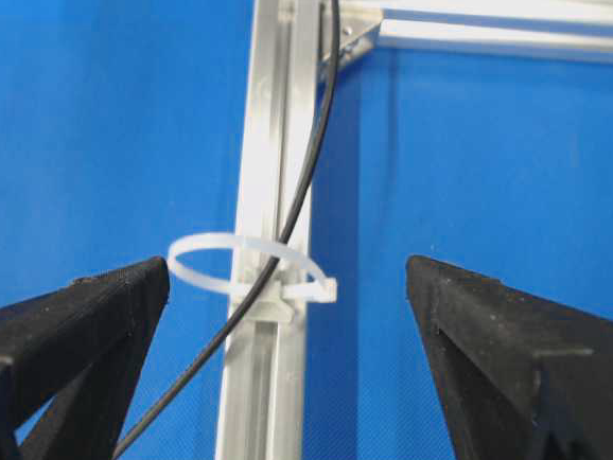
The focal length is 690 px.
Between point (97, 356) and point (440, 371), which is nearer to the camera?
point (97, 356)

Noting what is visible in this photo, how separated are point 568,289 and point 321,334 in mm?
108

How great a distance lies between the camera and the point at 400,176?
316mm

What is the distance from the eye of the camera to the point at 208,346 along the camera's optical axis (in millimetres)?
257

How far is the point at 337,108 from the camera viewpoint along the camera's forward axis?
33.0 cm

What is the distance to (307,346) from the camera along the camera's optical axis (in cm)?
27.9

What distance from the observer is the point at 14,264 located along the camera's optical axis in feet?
0.926

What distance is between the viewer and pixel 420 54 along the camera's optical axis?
0.348 m

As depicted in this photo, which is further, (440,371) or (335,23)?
(335,23)

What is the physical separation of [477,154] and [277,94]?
99 mm

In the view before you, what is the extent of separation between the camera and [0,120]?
1.027 ft

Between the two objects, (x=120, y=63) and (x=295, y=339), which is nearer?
(x=295, y=339)

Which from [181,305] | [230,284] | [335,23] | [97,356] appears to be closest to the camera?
[97,356]

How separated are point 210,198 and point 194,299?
0.155 feet

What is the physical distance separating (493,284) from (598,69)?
0.270 m

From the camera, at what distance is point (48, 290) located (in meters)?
0.278

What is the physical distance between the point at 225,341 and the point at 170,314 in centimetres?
2.5

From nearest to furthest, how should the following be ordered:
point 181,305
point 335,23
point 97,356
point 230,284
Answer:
point 97,356 < point 230,284 < point 181,305 < point 335,23

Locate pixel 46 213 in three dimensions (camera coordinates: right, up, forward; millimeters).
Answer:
(-112, 7, 293)

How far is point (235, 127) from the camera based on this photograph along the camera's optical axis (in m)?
0.319

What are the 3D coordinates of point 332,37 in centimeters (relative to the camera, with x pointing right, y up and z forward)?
(1.2, 8.7, 31.2)

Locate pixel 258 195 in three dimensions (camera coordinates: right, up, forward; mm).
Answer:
(-19, 14, 275)

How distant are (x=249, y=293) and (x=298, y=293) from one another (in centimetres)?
1.8
